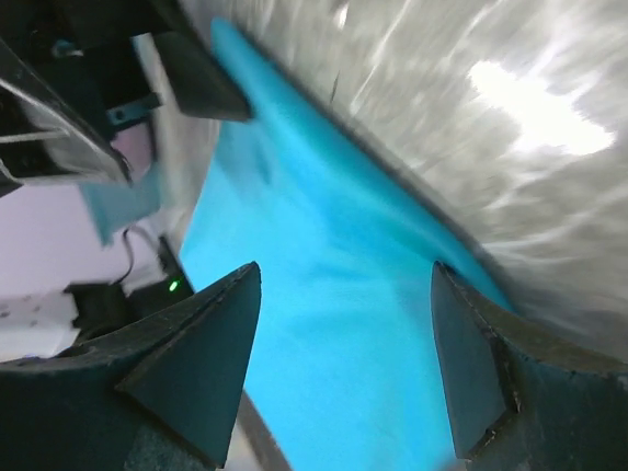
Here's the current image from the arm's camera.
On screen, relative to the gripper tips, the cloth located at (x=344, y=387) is lower.
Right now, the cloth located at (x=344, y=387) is 10.2 centimetres from the gripper tips.
